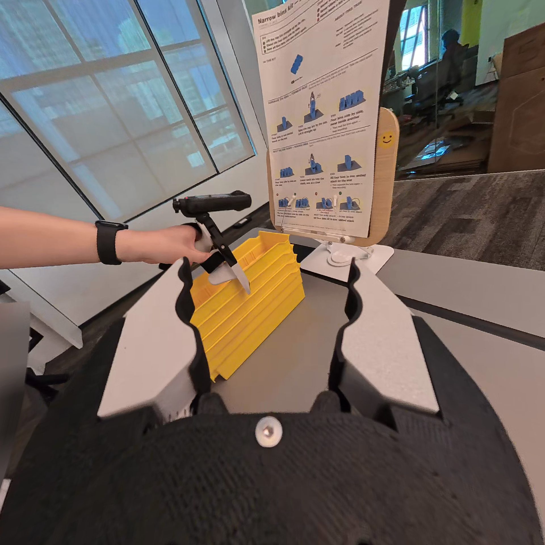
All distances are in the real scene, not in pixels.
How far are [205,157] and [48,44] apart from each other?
5.249ft

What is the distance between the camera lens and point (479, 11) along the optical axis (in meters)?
4.38

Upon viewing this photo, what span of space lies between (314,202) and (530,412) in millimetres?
464

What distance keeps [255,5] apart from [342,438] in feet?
13.74

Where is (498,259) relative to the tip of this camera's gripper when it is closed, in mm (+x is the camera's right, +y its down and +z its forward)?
(1311, -62, 1175)

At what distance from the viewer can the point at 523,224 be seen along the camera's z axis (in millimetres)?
1463

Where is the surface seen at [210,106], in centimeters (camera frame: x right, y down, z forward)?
(-80.9, -216.9, 299.5)

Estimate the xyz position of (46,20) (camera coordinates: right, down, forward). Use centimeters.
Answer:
(-199.0, -222.0, 201.5)

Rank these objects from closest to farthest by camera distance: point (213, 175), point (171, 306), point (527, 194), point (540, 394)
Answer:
point (171, 306) → point (540, 394) → point (527, 194) → point (213, 175)

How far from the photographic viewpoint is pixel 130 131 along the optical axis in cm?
254.6

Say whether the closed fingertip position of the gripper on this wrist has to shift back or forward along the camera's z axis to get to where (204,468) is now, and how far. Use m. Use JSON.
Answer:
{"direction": "back", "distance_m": 0.108}

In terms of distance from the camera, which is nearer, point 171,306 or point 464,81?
point 171,306

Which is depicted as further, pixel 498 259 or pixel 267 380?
pixel 498 259

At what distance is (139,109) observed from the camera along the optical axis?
2550 mm

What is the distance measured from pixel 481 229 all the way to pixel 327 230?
170.0 centimetres

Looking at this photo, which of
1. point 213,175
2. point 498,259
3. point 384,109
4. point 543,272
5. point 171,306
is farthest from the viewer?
point 213,175

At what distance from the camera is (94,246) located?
32.0cm

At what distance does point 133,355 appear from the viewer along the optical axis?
0.07 meters

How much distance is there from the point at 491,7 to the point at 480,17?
8.77 inches

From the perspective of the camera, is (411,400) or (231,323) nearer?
(411,400)

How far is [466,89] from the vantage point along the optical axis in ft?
15.61

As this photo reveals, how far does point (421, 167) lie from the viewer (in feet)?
8.24

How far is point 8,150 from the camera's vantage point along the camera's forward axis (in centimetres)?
203.6

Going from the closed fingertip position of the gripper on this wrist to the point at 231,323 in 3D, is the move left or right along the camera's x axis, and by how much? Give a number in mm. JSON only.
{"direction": "left", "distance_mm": 76}

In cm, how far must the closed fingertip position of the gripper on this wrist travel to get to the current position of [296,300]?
41.2

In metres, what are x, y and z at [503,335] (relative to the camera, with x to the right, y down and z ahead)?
(0.358, 0.098, 0.354)

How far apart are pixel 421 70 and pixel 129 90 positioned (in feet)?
14.93
